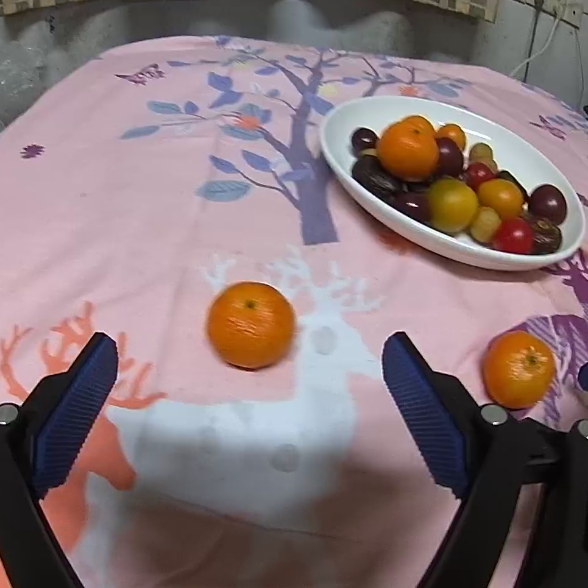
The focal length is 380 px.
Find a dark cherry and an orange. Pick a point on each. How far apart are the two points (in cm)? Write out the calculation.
Dark cherry: pixel (364, 139), depth ≈ 30.5 cm
Orange: pixel (248, 320), depth ≈ 17.2 cm
Offset in the image plane ≈ 15.9 cm
Depth offset = 30.5 - 17.2 = 13.3 cm
Distance = sqrt(offset in the image plane^2 + depth offset^2) = sqrt(15.9^2 + 13.3^2) = 20.7 cm
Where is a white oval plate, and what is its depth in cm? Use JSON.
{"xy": [516, 155], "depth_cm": 32.0}
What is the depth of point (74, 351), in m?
0.177
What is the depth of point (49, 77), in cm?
102.9
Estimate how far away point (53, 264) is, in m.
0.223
